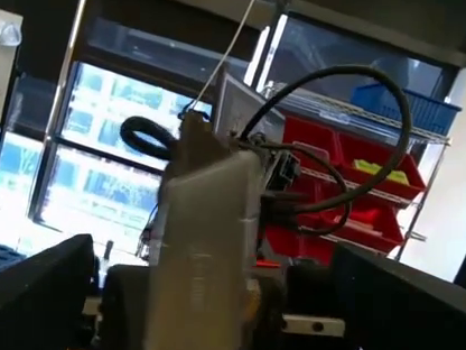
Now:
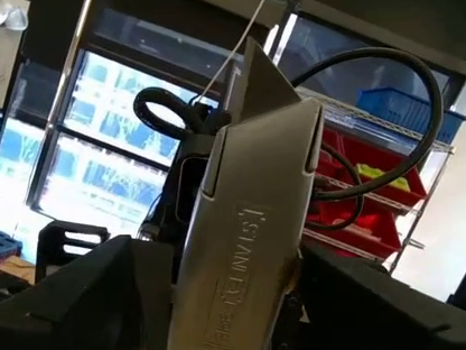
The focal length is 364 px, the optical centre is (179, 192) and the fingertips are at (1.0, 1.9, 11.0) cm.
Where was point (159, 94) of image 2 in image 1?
[143, 123]
